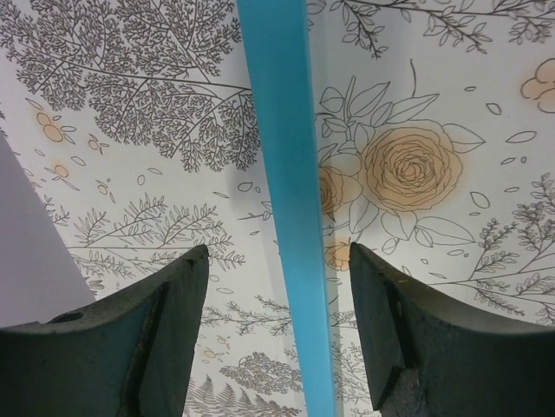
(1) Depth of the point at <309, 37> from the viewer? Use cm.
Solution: 11.9 cm.
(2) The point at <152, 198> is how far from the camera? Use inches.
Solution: 7.3 in.
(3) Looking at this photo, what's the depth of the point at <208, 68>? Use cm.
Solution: 13.6 cm.
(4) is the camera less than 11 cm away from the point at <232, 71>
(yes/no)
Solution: No.
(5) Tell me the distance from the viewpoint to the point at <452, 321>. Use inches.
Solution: 2.6 in.
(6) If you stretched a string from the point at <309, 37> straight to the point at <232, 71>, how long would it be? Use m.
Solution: 0.033 m.
